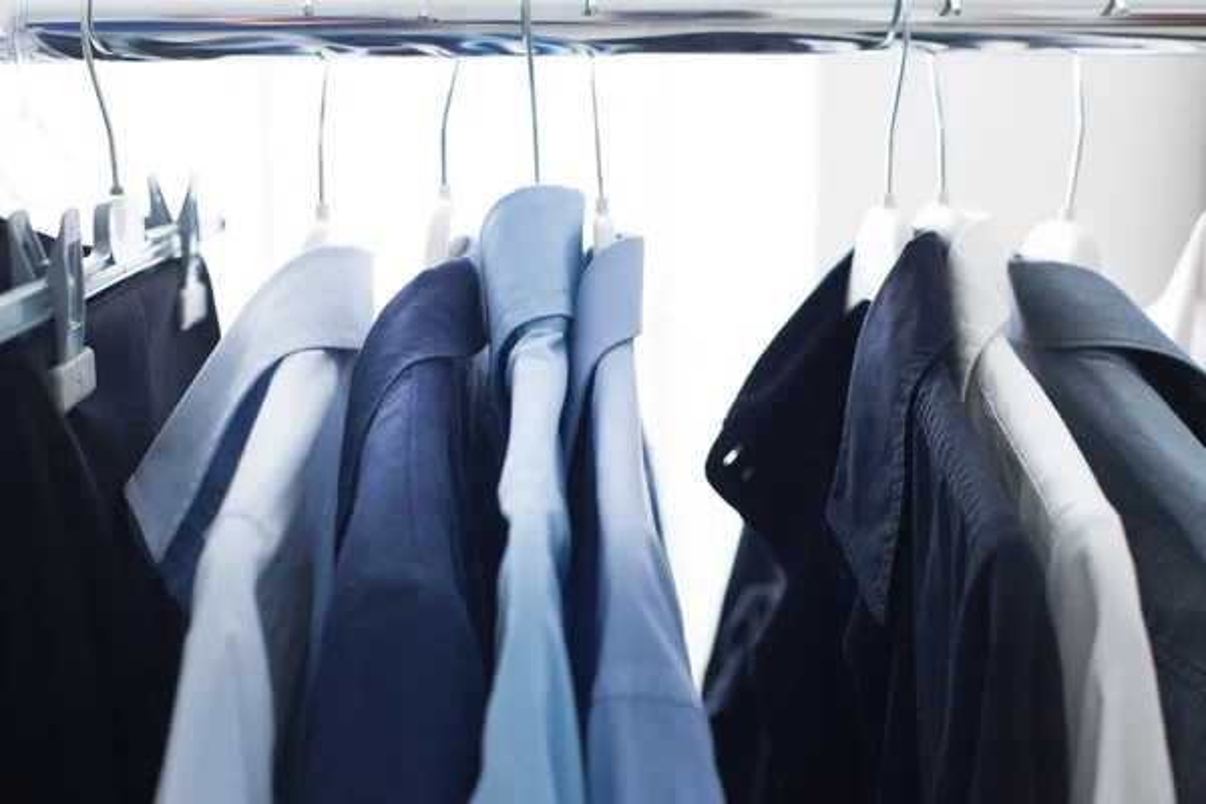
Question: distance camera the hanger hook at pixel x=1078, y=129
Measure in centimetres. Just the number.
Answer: 83

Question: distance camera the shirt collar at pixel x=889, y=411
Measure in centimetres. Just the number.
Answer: 71

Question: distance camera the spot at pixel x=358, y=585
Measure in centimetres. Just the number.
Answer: 59

